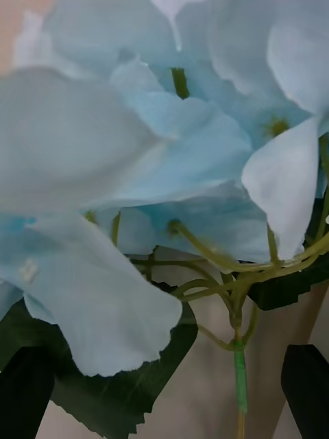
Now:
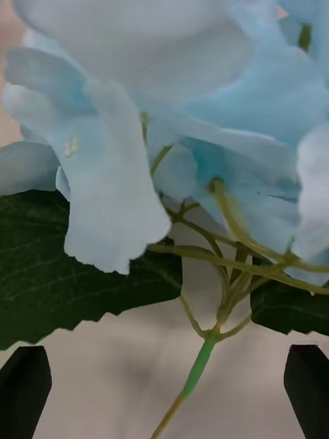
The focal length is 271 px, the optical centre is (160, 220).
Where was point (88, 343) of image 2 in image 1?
out of view
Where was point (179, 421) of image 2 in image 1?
out of view
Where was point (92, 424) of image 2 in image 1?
out of view
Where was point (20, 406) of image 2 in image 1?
out of view
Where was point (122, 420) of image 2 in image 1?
out of view
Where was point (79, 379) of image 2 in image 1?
out of view
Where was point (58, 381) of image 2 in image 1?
out of view
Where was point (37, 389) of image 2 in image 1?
on the gripper
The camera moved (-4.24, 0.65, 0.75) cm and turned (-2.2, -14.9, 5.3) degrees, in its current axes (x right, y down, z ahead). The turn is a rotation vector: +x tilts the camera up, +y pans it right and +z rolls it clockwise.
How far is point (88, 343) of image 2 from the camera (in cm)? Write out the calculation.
In image 1: out of view, so can't triangulate
Depth by eye ≈ 13.8 cm
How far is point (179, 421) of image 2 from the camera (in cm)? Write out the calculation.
In image 1: out of view, so can't triangulate
Depth by eye ≈ 13.5 cm
